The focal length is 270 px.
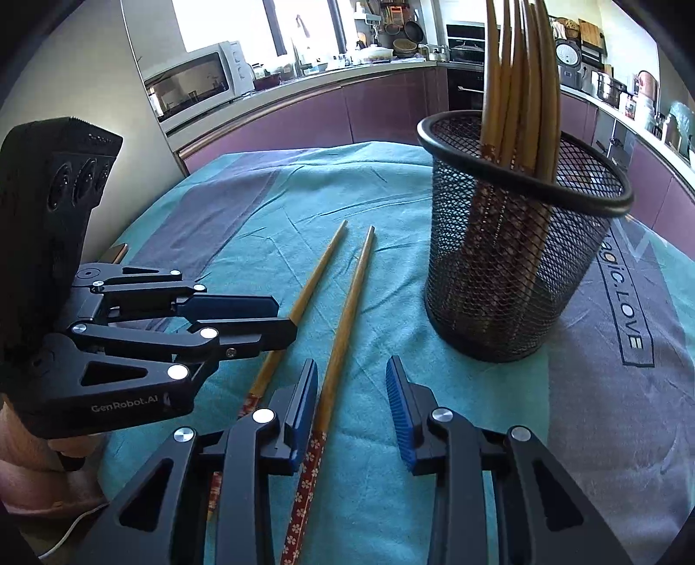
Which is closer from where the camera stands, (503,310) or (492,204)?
(492,204)

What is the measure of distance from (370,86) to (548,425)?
1371 millimetres

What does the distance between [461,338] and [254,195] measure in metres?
0.248

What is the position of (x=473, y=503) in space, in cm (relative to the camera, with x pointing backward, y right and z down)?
(-4.3, 2.9, 4.7)

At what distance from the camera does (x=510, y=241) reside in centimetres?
7.3

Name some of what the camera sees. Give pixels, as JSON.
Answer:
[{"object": "microwave", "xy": [191, 91]}, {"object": "black mesh holder", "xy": [513, 270]}]

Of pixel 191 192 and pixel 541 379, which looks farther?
pixel 191 192

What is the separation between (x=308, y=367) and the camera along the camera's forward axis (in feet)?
0.354

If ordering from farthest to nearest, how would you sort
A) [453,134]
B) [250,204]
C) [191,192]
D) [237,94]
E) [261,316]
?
[237,94] > [191,192] > [250,204] > [261,316] > [453,134]

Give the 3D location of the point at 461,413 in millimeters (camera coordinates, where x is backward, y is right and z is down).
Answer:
(-107, 52, 51)

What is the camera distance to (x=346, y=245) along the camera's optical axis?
188 mm

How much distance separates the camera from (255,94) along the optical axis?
640 mm

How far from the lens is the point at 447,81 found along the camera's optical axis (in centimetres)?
145.1

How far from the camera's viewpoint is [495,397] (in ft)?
0.352

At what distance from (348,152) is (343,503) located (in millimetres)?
326

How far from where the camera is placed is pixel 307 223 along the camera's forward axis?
21.3 centimetres

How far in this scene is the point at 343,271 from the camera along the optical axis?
0.173m

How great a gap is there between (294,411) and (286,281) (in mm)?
109
